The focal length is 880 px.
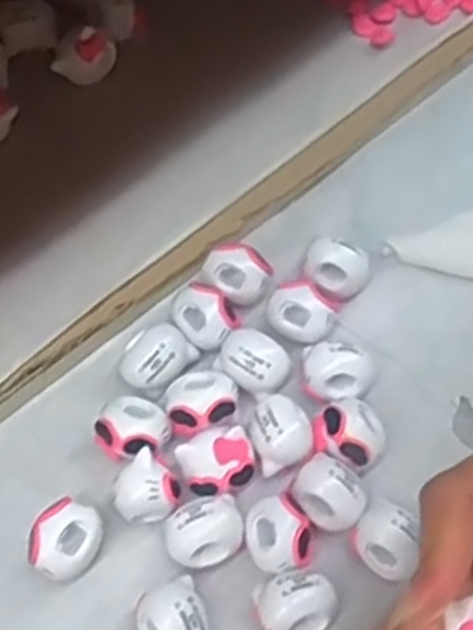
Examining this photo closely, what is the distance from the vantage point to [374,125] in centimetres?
36.4

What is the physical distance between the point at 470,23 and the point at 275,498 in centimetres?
22.5

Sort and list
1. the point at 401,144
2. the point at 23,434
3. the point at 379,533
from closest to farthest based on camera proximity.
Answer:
the point at 379,533
the point at 23,434
the point at 401,144

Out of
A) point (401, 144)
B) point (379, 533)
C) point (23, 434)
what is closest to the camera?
point (379, 533)

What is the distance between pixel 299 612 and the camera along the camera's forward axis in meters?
0.278

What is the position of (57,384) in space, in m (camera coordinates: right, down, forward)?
(-0.066, 0.026, 0.332)

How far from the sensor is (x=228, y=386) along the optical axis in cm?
31.2

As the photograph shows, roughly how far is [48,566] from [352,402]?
114mm

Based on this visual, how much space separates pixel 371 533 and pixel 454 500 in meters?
0.064

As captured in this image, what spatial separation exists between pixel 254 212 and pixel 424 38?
0.374 ft

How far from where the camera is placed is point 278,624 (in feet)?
0.909

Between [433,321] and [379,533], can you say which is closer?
[379,533]

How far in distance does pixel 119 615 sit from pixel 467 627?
0.431ft

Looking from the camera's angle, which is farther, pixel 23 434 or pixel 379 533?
pixel 23 434

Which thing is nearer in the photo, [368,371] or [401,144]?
[368,371]

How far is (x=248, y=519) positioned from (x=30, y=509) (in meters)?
0.078

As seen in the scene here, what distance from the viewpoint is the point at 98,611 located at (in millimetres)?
296

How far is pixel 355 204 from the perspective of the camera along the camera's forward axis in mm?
353

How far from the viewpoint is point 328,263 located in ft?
1.076

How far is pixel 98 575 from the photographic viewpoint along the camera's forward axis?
30.0 cm

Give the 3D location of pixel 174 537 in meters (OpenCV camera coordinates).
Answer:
(-0.020, 0.073, 0.290)

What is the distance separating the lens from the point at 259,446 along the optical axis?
0.304 meters

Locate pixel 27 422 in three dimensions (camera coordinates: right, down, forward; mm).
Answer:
(-75, 39, 327)
